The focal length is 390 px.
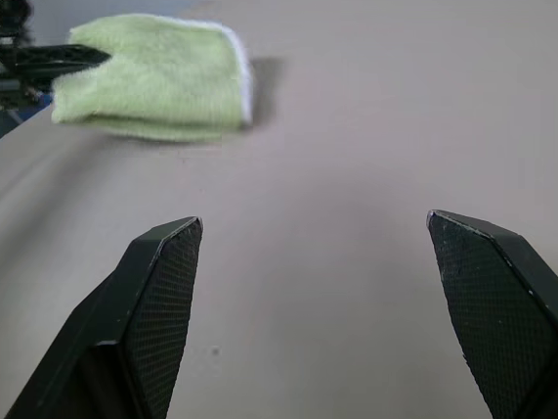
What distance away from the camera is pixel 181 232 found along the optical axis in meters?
0.088

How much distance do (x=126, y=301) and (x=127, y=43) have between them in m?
0.313

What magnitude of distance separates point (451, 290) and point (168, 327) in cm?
6.4

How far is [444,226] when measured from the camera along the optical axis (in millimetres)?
94

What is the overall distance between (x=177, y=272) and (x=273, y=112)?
0.843ft

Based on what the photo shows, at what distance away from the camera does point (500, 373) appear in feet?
0.232

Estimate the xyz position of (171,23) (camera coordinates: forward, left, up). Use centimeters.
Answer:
(32.8, 9.3, 16.0)

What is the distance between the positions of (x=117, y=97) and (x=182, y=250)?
0.266m

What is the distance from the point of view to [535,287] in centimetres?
6.4

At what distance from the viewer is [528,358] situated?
0.064m

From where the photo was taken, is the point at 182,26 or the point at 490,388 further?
the point at 182,26

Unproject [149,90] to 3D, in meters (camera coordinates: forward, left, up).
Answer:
(0.309, 0.105, 0.096)

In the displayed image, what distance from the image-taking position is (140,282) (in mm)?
67

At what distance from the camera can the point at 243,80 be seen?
1.032ft

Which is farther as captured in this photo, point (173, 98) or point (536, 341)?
point (173, 98)

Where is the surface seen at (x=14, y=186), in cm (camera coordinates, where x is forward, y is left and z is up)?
(40.8, 28.4, 2.5)

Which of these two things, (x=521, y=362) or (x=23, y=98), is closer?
(x=521, y=362)

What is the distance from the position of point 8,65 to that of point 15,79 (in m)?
0.012

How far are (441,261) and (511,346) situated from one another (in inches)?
1.22

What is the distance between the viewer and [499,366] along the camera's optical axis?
71 mm

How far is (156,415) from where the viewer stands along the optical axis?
69 mm
